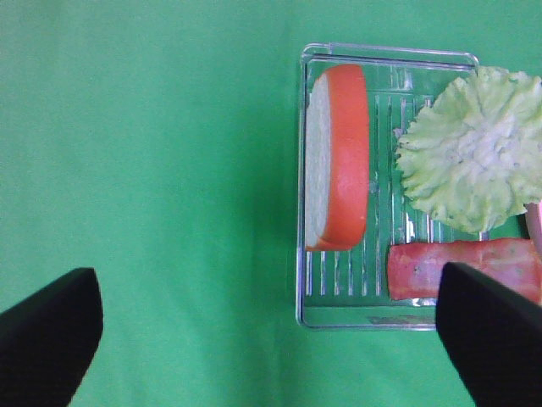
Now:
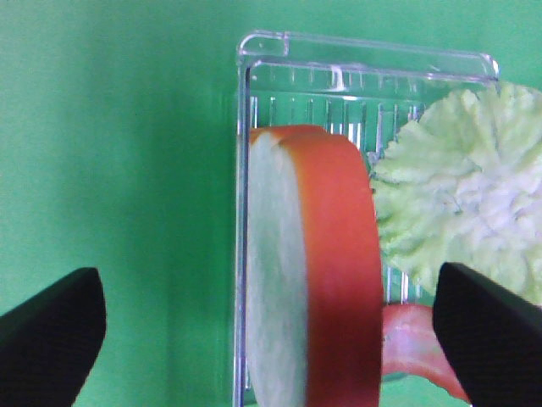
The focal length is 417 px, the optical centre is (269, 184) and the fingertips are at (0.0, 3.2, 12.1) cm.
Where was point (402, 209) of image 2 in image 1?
[422, 167]
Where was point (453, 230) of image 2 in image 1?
[458, 174]
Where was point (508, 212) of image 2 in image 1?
[493, 152]
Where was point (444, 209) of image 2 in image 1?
[451, 161]
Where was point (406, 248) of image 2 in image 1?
[427, 195]
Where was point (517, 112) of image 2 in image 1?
[491, 84]
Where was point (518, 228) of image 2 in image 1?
[501, 162]
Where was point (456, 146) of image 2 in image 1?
[456, 117]
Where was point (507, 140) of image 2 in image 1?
[487, 104]
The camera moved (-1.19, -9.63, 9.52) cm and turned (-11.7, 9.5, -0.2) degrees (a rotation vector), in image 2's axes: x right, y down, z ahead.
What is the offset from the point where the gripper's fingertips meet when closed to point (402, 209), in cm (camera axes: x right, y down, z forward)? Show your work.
Same point in image 1: (422, 167)
Lens distortion: small
With the camera's turn undone = (422, 167) rotated by (11.7, -9.5, 0.2) degrees = (351, 83)
Parallax in y = 83 − 209 = -126 px
Pixels from centre = 83 − 184 = -101 px
Depth = (focal length × move down − pixels from centre × move ahead) / parallax = (417 × (-9.63) − (-101) × 9.52) / (-126) = (-4015.71 − (-961.52)) / (-126) = -3054.19 / (-126) = 24.2 cm
Right of the camera = (x − centre x) × depth / focal length = (402 − 269) × 24.2 / 417 = 7.7 cm
Down from the camera = (y − centre y) × depth / focal length = (209 − 184) × 24.2 / 417 = 1.5 cm
Offset = (right, down, depth) − fingertips = (7.7, 1.5, 24.2) − (0.0, 3.2, 12.1) = (7.7, -1.7, 12.1) cm
Would the fingertips close on that exact spot? no
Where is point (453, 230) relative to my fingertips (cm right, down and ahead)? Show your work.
Same point in image 1: (458, 174)
Lens distortion: small
With the camera's turn undone = (458, 174) rotated by (11.7, -9.5, 0.2) degrees = (383, 91)
Parallax in y = 91 − 230 = -139 px
Pixels from centre = 91 − 184 = -93 px
Depth = (focal length × move down − pixels from centre × move ahead) / parallax = (417 × (-9.63) − (-93) × 9.52) / (-139) = (-4015.71 − (-885.36)) / (-139) = -3130.35 / (-139) = 22.5 cm
Right of the camera = (x − centre x) × depth / focal length = (453 − 269) × 22.5 / 417 = 9.9 cm
Down from the camera = (y − centre y) × depth / focal length = (230 − 184) × 22.5 / 417 = 2.5 cm
Offset = (right, down, depth) − fingertips = (9.9, 2.5, 22.5) − (0.0, 3.2, 12.1) = (9.9, -0.7, 10.4) cm
Would the fingertips close on that exact spot? no
